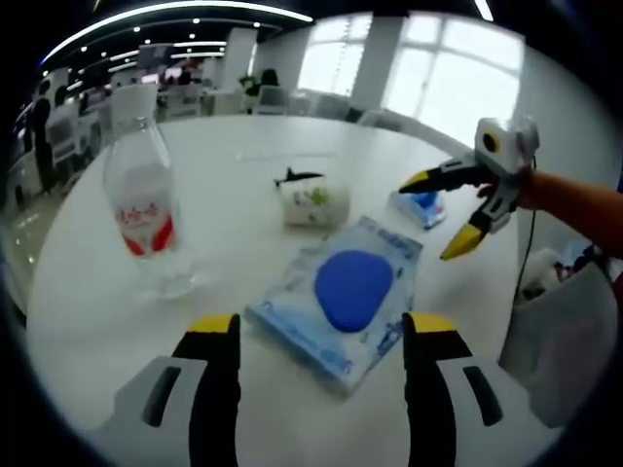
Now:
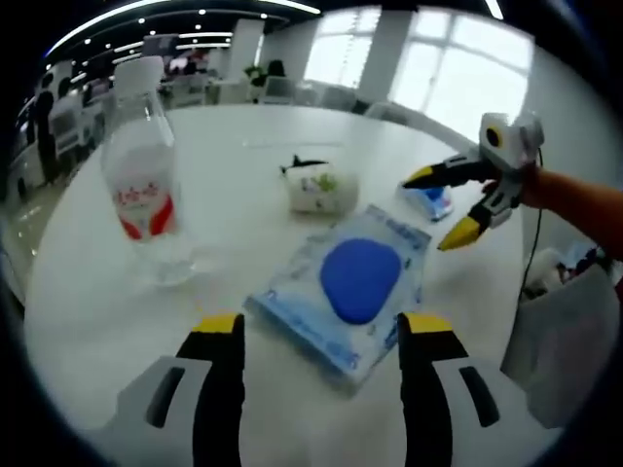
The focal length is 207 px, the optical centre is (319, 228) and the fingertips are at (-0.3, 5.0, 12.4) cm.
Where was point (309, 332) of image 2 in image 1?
[304, 341]
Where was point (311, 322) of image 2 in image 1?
[305, 331]
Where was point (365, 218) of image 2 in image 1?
[357, 229]
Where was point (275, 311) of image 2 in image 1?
[272, 321]
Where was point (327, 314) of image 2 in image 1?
[321, 324]
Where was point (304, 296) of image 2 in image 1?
[298, 306]
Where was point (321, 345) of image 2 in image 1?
[316, 353]
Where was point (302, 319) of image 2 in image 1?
[297, 329]
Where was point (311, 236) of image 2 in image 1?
[304, 249]
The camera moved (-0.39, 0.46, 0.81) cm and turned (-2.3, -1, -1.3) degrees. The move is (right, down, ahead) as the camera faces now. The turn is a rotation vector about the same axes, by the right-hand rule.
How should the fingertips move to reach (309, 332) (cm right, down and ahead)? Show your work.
Match in image 1: (304, 341)
Lens distortion: too large to triangulate
Estimated depth ≈ 13.8 cm
Right of the camera ≈ -0.8 cm
Down from the camera ≈ 7.7 cm
From the fingertips = (right, down, depth) - fingertips = (-0.8, 7.7, 13.8) - (-0.3, 5.0, 12.4) = (-0.5, 2.7, 1.4) cm
Between the fingers? no
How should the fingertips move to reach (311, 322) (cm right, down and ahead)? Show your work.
Match in image 1: (305, 331)
Lens distortion: small
Without the rotation = (305, 331) rotated by (2.3, 1, 1.3) degrees = (307, 320)
Shift in x = 307 - 311 = -4 px, too small to triangulate
Estimated depth ≈ 14.7 cm
Right of the camera ≈ -0.7 cm
Down from the camera ≈ 7.2 cm
From the fingertips = (right, down, depth) - fingertips = (-0.7, 7.2, 14.7) - (-0.3, 5.0, 12.4) = (-0.4, 2.2, 2.3) cm
Between the fingers? no
